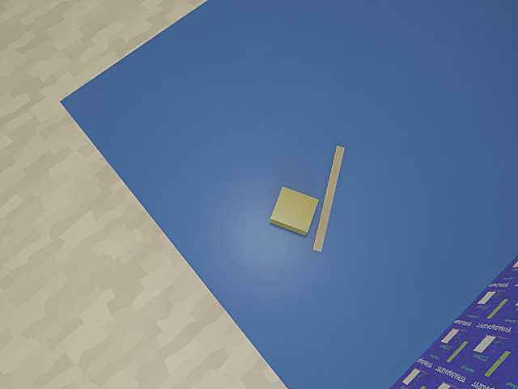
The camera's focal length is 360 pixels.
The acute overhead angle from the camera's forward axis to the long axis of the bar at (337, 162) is 16°.
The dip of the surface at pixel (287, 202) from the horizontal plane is 0°.
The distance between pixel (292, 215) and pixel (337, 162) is 11.8 centimetres.
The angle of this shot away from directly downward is 15°.
